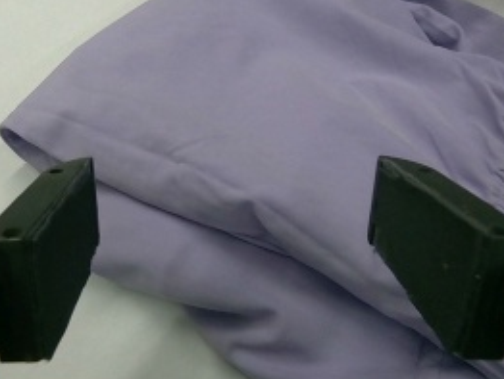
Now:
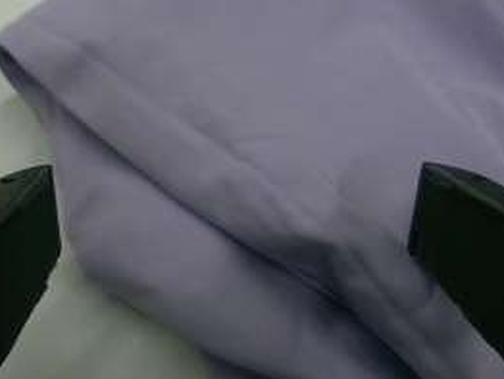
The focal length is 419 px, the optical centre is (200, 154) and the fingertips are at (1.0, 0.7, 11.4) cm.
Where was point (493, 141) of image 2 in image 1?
[378, 112]
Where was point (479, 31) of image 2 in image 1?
[356, 36]
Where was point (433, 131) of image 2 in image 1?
[329, 114]
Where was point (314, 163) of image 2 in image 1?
[235, 153]
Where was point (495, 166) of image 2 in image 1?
[382, 128]
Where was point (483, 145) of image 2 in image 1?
[370, 116]
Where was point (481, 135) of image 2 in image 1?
[368, 109]
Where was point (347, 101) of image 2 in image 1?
[260, 108]
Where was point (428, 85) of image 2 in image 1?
[323, 83]
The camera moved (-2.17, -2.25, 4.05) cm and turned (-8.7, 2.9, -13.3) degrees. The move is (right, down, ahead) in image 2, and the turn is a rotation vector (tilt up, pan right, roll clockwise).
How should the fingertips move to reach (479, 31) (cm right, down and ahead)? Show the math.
Same point in image 1: (356, 36)
Lens distortion: small
Without the rotation = (356, 36) rotated by (8.7, -2.9, 13.3) degrees = (370, 6)
Parallax in x = 370 - 479 = -109 px
Pixels from centre = 370 - 200 = 170 px
Depth = (focal length * move right - pixels from centre * move ahead) / parallax = (419 * (-2.17) - 170 * 4.05) / (-109) = (-909.23 - 688.5) / (-109) = -1597.73 / (-109) = 14.7 cm
Right of the camera = (x - centre x) * depth / focal length = (479 - 200) * 14.7 / 419 = 9.8 cm
Down from the camera = (y - centre y) * depth / focal length = (31 - 154) * 14.7 / 419 = -4.3 cm
Offset = (right, down, depth) - fingertips = (9.8, -4.3, 14.7) - (1.0, 0.7, 11.4) = (8.8, -5.0, 3.3) cm
Between the fingers? no
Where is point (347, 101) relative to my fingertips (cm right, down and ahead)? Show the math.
Same point in image 1: (260, 108)
Lens distortion: small
Without the rotation = (260, 108) rotated by (8.7, -2.9, 13.3) degrees = (257, 56)
Parallax in x = 257 - 347 = -90 px
Pixels from centre = 257 - 200 = 57 px
Depth = (focal length * move right - pixels from centre * move ahead) / parallax = (419 * (-2.17) - 57 * 4.05) / (-90) = (-909.23 - 230.85) / (-90) = -1140.08 / (-90) = 12.7 cm
Right of the camera = (x - centre x) * depth / focal length = (347 - 200) * 12.7 / 419 = 4.5 cm
Down from the camera = (y - centre y) * depth / focal length = (101 - 154) * 12.7 / 419 = -1.6 cm
Offset = (right, down, depth) - fingertips = (4.5, -1.6, 12.7) - (1.0, 0.7, 11.4) = (3.5, -2.3, 1.3) cm
Between the fingers? no
